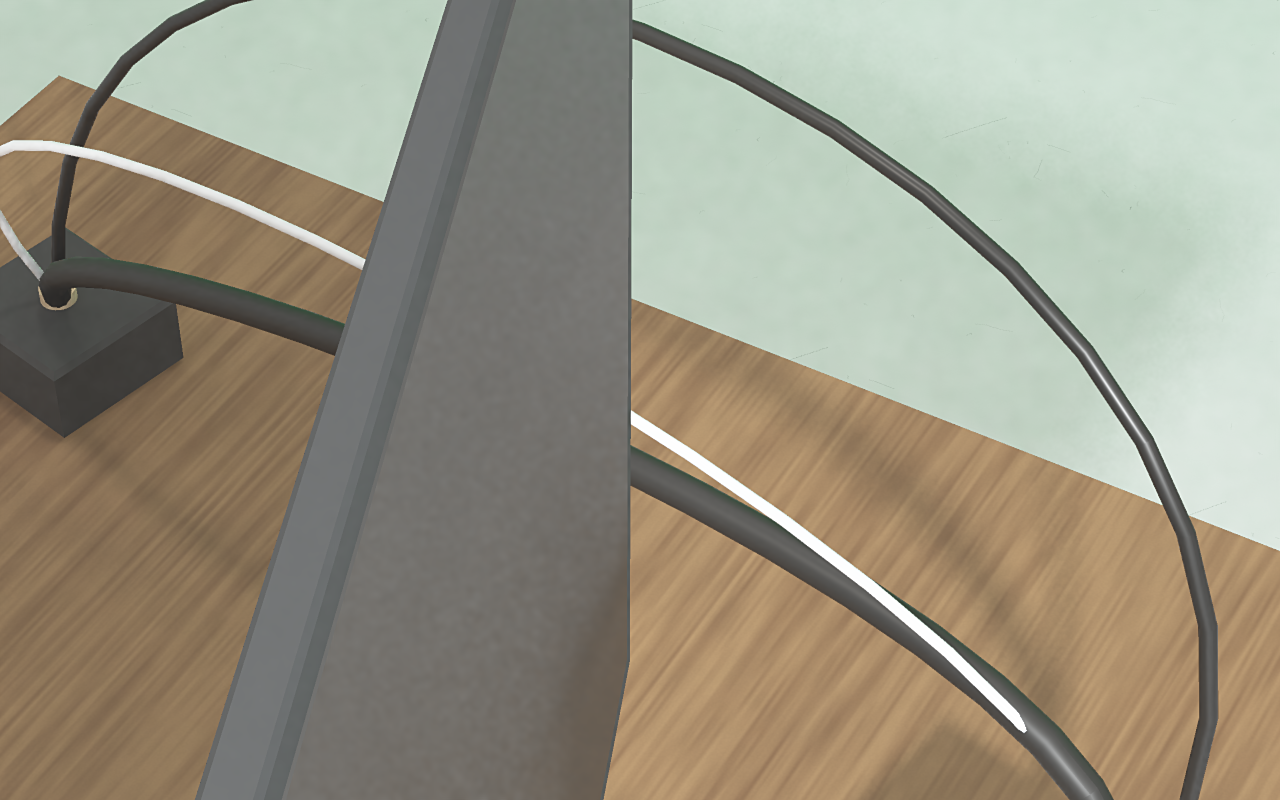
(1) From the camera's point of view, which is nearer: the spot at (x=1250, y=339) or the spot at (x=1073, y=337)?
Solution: The spot at (x=1073, y=337) is closest.
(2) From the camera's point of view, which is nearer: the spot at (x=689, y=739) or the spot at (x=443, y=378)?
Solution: The spot at (x=443, y=378) is closest.
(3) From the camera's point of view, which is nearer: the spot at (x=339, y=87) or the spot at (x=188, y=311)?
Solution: The spot at (x=188, y=311) is closest.
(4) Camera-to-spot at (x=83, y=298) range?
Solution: It's about 41 inches away.
